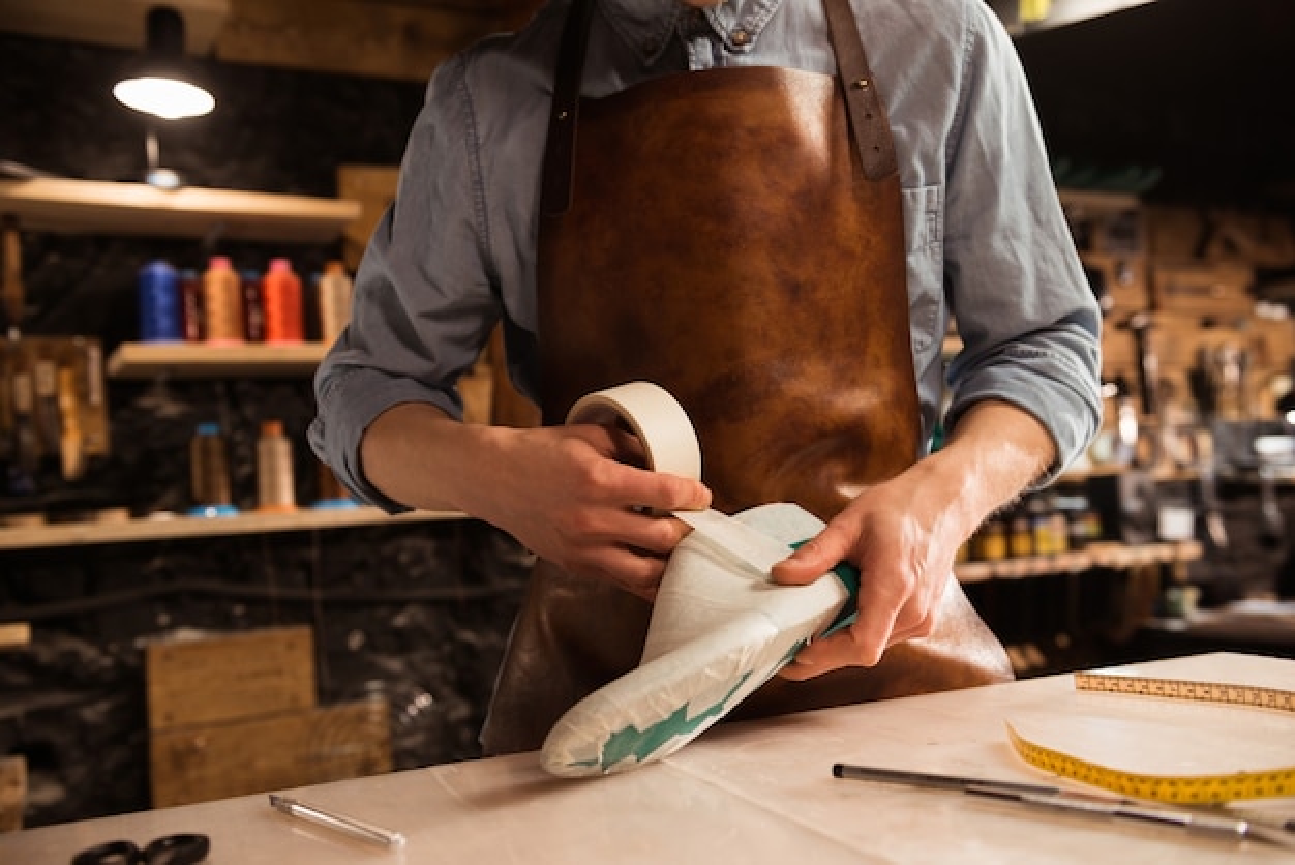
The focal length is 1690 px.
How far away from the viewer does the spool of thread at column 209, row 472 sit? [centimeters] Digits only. 249.1
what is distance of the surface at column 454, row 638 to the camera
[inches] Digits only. 107.9
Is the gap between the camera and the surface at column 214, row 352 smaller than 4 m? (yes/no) Yes.
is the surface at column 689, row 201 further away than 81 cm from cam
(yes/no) Yes.
